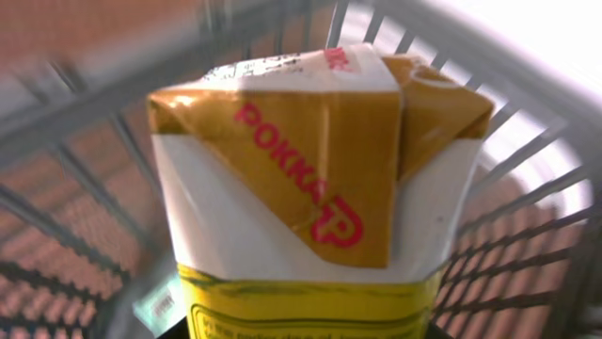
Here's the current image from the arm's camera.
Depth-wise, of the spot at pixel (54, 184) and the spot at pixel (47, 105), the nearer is the spot at pixel (47, 105).
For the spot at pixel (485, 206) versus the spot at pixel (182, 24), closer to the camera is the spot at pixel (182, 24).
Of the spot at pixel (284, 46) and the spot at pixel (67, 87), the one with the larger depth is the spot at pixel (284, 46).
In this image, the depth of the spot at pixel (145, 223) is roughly 290 millimetres.
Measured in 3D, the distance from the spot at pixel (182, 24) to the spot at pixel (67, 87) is 77 millimetres.
